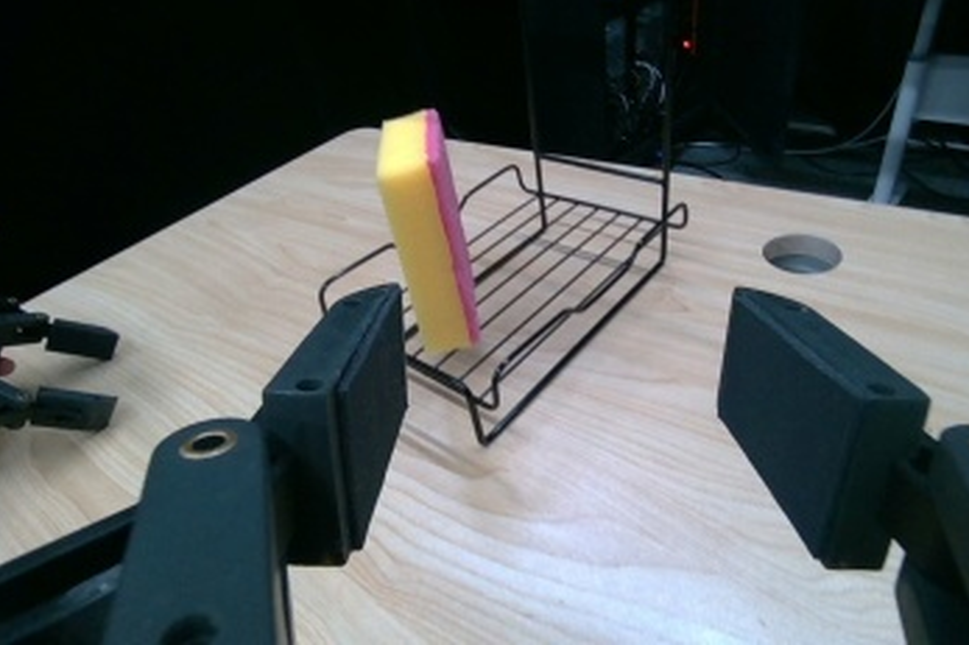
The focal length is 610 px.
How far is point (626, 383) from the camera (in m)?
0.341
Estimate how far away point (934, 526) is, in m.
0.066
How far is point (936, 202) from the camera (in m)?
1.599
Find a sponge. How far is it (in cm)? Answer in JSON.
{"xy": [414, 182], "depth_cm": 26.8}
